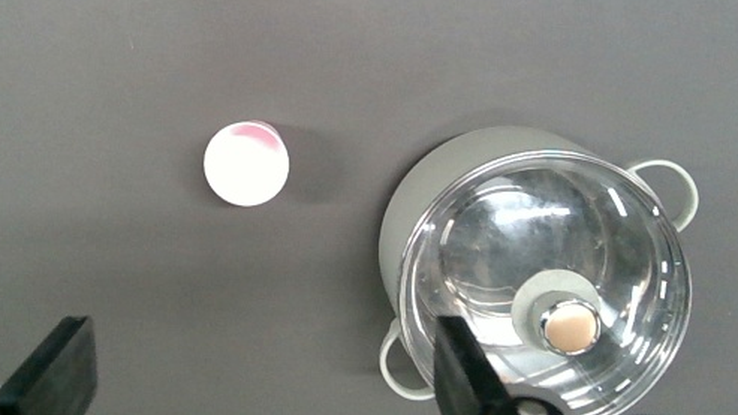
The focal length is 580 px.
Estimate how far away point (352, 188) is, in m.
0.608
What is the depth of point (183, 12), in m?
0.586
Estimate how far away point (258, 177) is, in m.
0.560
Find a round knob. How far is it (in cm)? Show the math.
Location: (572, 321)
Opposite edges: (541, 326), (599, 326)
Size in pixels = 599 - 541 = 58 px
Actual size ~ 4.3 cm
Distance from the camera = focal length * actual size / size in pixels = 580 * 4.3 / 58 = 43.0 cm
